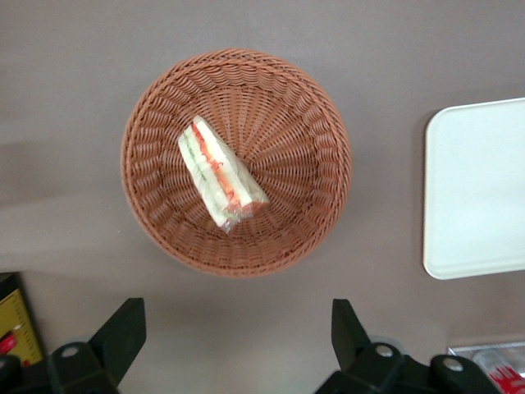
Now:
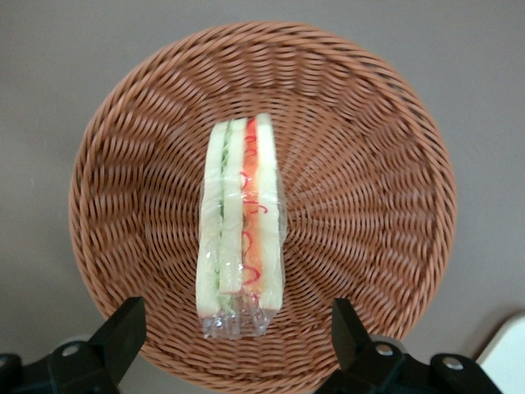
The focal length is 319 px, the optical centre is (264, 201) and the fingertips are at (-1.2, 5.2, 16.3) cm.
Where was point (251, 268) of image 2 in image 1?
[229, 193]
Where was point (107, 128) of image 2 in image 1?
[130, 160]
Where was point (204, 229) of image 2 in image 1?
[200, 190]
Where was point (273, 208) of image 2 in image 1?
[225, 160]
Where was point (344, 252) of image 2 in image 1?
[295, 174]
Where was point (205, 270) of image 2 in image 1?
[210, 206]
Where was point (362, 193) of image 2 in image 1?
[294, 133]
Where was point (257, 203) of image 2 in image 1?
[217, 163]
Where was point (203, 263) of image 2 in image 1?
[207, 203]
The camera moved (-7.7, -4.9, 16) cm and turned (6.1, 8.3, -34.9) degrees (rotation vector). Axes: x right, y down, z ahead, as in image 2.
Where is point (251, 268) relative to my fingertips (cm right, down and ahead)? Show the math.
Match in image 1: (229, 193)
Lens distortion: small
Without the rotation = (229, 193) rotated by (-6.1, -8.3, 34.9) degrees = (185, 192)
Shift in y = 192 - 268 = -76 px
Pixels from centre = 192 - 201 = -9 px
Depth = (focal length × move down - pixels from centre × move ahead) / shift = (319 × (-4.9) - (-9) × 16) / (-76) = (-1563.1 - (-144)) / (-76) = -1419.1 / (-76) = 18.7 cm
Right of the camera = (x - centre x) × depth / focal length = (251 - 264) × 18.7 / 319 = -0.8 cm
Down from the camera = (y - centre y) × depth / focal length = (268 - 201) × 18.7 / 319 = 3.9 cm
Offset = (right, down, depth) - fingertips = (-0.8, 3.9, 18.7) - (-1.2, 5.2, 16.3) = (0.4, -1.3, 2.4) cm
Is that point where the fingertips would close? no
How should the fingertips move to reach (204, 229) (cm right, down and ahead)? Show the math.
Match in image 1: (200, 190)
Lens distortion: small
Without the rotation = (200, 190) rotated by (-6.1, -8.3, 34.9) degrees = (162, 172)
Shift in y = 172 - 229 = -57 px
Pixels from centre = 172 - 201 = -29 px
Depth = (focal length × move down - pixels from centre × move ahead) / shift = (319 × (-4.9) - (-29) × 16) / (-57) = (-1563.1 - (-464)) / (-57) = -1099.1 / (-57) = 19.3 cm
Right of the camera = (x - centre x) × depth / focal length = (204 - 264) × 19.3 / 319 = -3.6 cm
Down from the camera = (y - centre y) × depth / focal length = (229 - 201) × 19.3 / 319 = 1.7 cm
Offset = (right, down, depth) - fingertips = (-3.6, 1.7, 19.3) - (-1.2, 5.2, 16.3) = (-2.4, -3.5, 3.0) cm
Is that point where the fingertips would close? no
